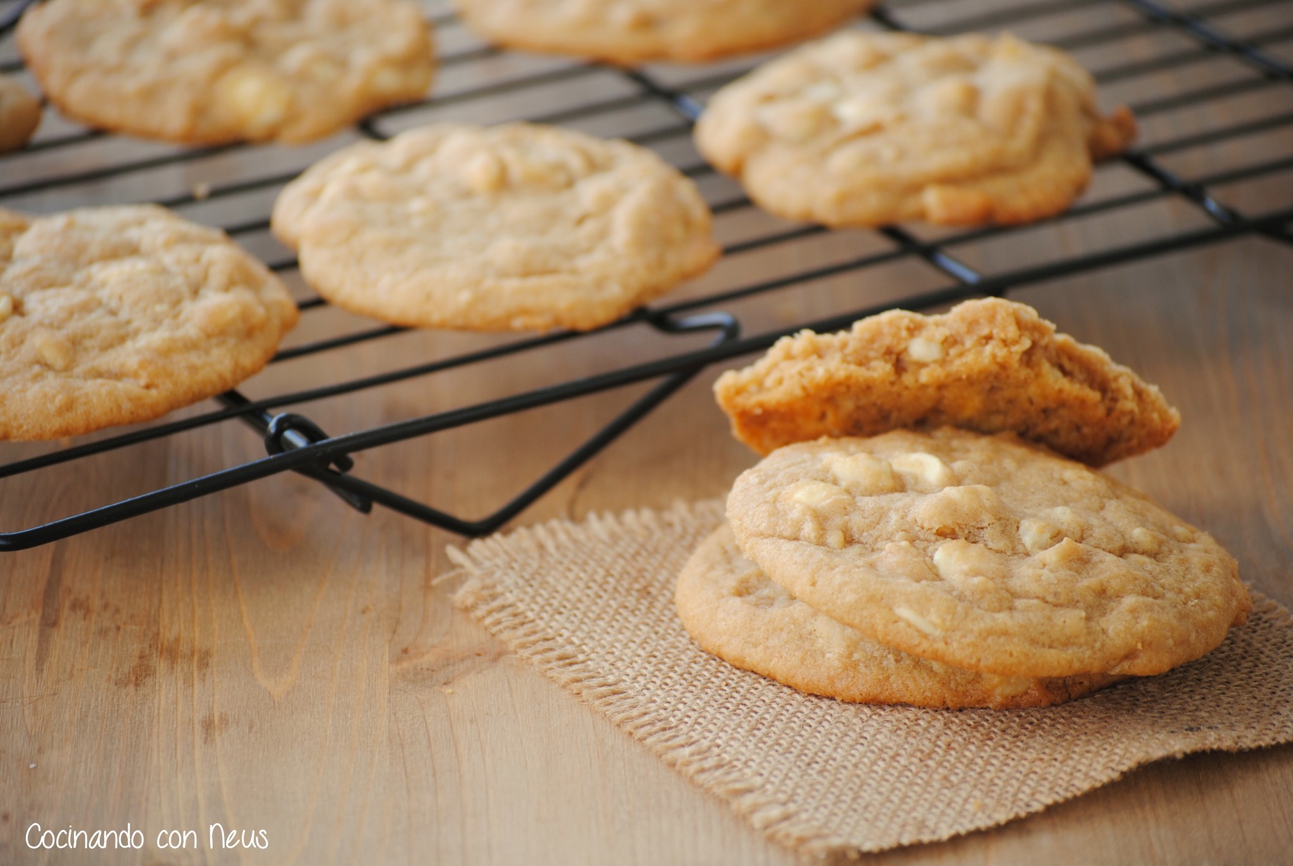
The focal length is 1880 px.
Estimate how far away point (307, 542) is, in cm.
34.5
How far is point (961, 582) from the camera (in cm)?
28.3
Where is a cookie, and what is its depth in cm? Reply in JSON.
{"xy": [984, 556], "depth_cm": 28.7}
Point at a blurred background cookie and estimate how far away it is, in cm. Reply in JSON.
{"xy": [494, 228], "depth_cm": 37.0}
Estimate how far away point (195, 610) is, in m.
0.326
